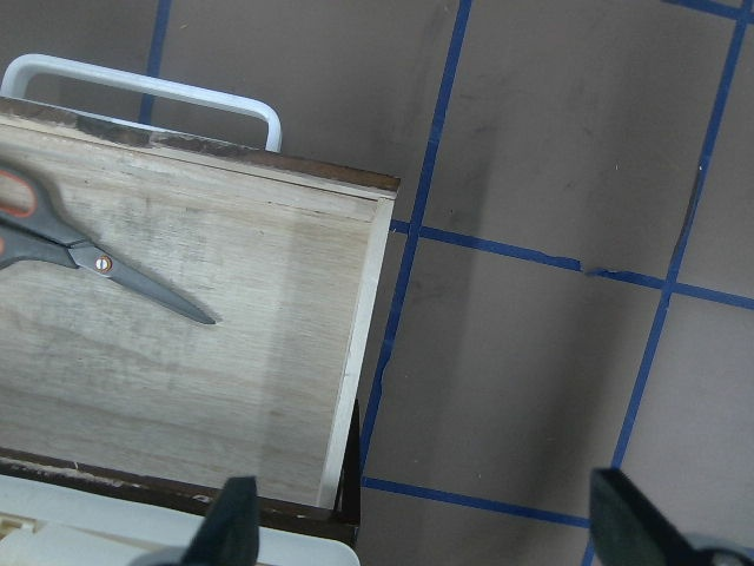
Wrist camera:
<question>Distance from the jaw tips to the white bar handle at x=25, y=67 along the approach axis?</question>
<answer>7.0 inches</answer>
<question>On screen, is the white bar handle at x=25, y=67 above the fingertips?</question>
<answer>Yes</answer>
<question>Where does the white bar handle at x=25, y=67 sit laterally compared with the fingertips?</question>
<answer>Left: 8.8 inches</answer>
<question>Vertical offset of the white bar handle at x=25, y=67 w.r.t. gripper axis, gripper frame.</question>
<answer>Up: 6.6 inches</answer>
